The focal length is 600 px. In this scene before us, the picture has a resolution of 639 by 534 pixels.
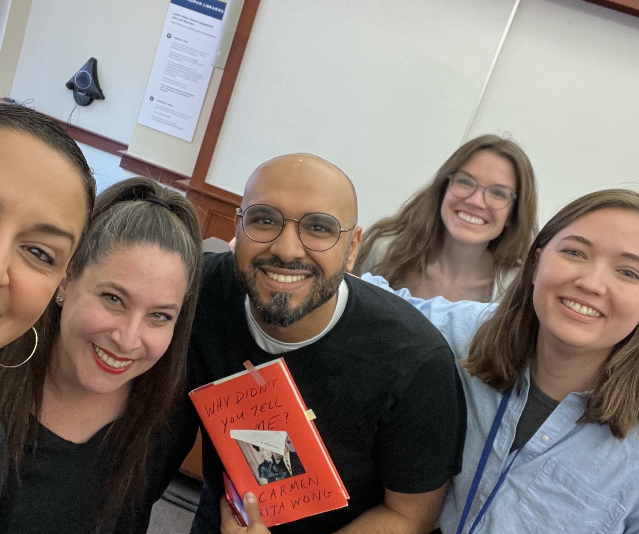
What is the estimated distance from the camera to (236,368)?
150cm

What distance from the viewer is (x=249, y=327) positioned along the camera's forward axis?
151 cm

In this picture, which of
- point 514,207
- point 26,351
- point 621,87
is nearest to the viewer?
point 26,351

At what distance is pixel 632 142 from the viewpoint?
3084mm

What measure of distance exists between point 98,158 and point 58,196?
14.3ft

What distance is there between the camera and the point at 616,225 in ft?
4.63

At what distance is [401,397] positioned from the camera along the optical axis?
4.76 feet

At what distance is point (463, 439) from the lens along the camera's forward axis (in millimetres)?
1511

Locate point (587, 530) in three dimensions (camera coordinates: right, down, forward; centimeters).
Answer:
(61, 60, 137)

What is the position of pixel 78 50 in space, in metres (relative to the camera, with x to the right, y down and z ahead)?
(-1.93, -1.73, 4.84)

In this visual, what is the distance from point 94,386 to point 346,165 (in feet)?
7.54

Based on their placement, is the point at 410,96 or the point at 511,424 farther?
the point at 410,96

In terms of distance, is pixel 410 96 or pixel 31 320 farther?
pixel 410 96

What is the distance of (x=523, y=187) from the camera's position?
7.58 ft

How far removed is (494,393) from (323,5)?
238cm

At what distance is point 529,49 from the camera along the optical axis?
310cm

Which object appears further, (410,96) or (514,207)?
(410,96)

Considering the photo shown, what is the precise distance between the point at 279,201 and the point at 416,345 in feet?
1.59

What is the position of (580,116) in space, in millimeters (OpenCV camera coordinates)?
(1314, -758, 3101)

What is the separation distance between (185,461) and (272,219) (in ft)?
6.65

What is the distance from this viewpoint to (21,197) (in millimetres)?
784

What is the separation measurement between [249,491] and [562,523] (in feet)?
2.39

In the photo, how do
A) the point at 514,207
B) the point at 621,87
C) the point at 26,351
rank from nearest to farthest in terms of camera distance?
1. the point at 26,351
2. the point at 514,207
3. the point at 621,87
